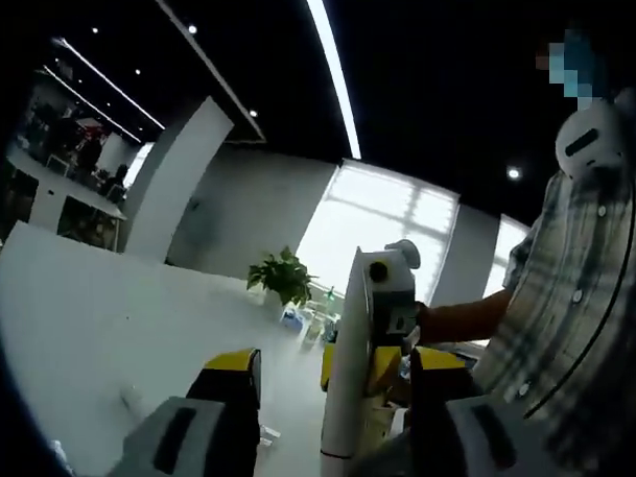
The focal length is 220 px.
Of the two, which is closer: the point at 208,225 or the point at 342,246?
the point at 342,246

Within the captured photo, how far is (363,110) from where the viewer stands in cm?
218.4

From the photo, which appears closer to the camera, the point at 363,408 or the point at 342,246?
the point at 363,408

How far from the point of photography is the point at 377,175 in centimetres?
289.4

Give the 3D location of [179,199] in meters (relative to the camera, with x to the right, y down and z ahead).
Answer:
(-1.816, -0.520, 2.436)

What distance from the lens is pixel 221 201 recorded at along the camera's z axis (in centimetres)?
322.0

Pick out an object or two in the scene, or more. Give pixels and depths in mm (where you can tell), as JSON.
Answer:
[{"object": "potted plant", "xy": [284, 276], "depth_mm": 1173}, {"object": "white table", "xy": [103, 318]}, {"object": "plaid shirt", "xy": [574, 299]}]

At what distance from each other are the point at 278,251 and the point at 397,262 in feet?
8.768

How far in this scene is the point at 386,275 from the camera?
224 mm

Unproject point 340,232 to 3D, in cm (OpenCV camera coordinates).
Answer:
(28.7, -7.8, 275.3)

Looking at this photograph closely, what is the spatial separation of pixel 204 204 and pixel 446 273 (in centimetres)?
372.7

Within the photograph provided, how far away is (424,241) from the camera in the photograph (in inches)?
99.32

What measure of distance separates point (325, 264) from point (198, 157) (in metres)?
2.182

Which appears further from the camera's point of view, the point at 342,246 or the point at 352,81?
the point at 342,246

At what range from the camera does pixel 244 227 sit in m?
3.013

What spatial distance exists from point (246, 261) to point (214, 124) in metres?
1.933

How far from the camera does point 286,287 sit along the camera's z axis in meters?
1.157

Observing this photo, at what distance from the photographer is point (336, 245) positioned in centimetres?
271.2
